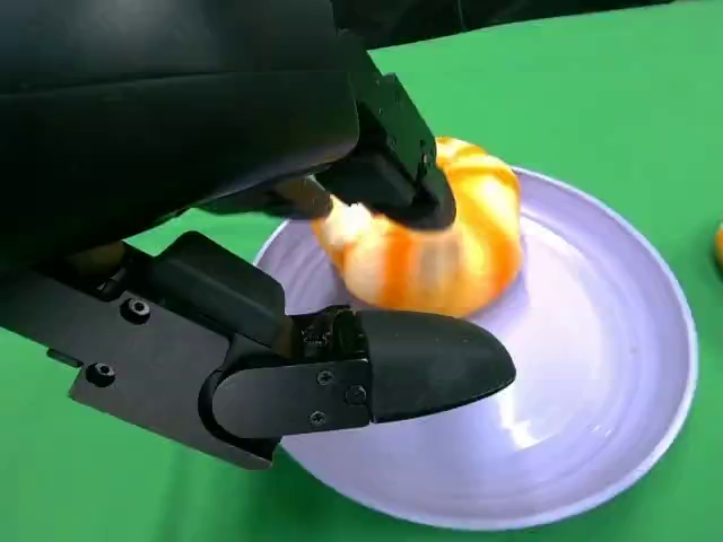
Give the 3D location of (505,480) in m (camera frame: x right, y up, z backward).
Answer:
(0.052, -0.079, -0.168)

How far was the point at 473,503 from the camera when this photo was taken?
16.1 cm

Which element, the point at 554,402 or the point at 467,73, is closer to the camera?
the point at 554,402

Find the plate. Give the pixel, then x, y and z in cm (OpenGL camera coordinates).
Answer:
(599,374), at (10.0, -4.4, -19.1)

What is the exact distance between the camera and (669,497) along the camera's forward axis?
0.161 metres

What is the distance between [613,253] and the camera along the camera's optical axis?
0.218 m

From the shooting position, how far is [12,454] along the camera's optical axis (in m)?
0.199

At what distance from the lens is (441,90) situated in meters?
0.364

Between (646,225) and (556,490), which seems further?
(646,225)

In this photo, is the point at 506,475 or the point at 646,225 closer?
the point at 506,475

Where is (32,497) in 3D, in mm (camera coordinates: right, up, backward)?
(-141, -95, -186)

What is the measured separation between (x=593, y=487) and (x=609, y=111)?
274mm

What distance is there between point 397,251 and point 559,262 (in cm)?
9.9

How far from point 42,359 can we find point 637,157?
0.370 metres

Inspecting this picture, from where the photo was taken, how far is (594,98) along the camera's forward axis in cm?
33.4

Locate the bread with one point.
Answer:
[441, 254]

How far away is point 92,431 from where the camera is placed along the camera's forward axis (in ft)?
0.664

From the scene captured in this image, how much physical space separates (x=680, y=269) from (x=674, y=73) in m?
0.211

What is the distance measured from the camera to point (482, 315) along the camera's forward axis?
0.710 feet
